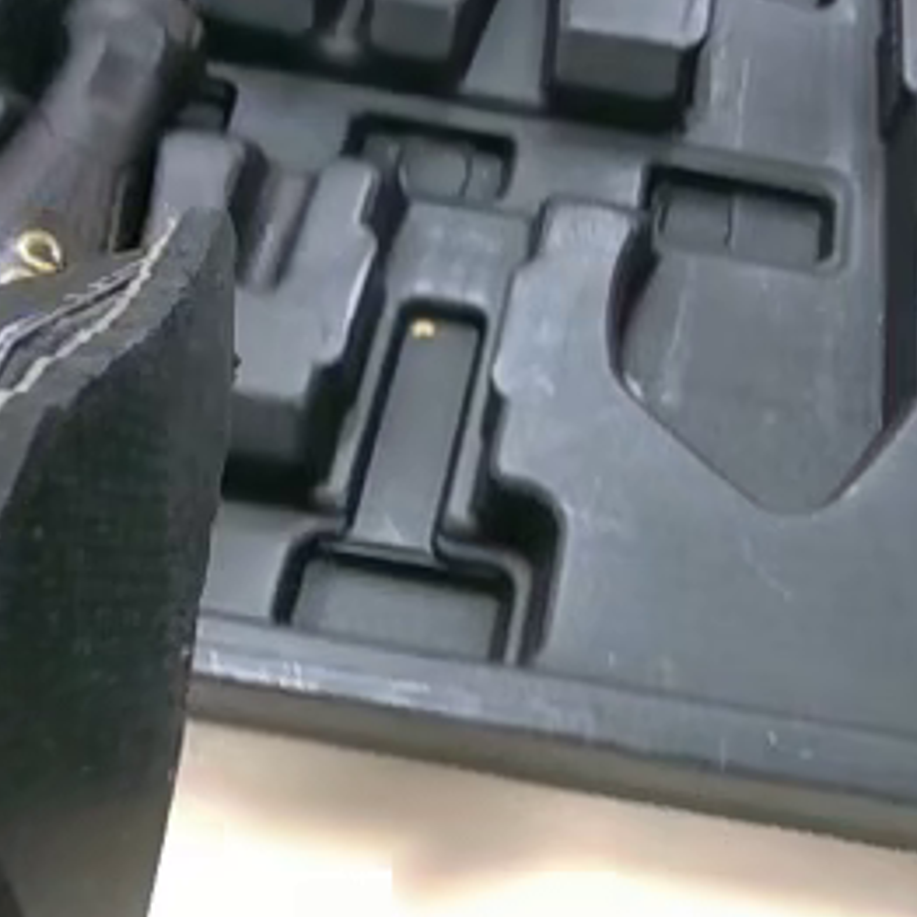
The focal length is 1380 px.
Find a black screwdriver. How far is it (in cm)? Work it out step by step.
Location: (50, 201)
Opposite edges: (72, 12), (188, 83)
Span in the image = √((188 - 72)² + (83 - 12)²) = 136 px
True span ≈ 1.8 cm
Distance from the camera = focal length × true span / span in the image = 1380 × 1.8 / 136 = 18.3 cm
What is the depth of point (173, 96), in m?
0.191
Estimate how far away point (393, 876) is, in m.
0.160
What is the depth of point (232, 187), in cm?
18.0
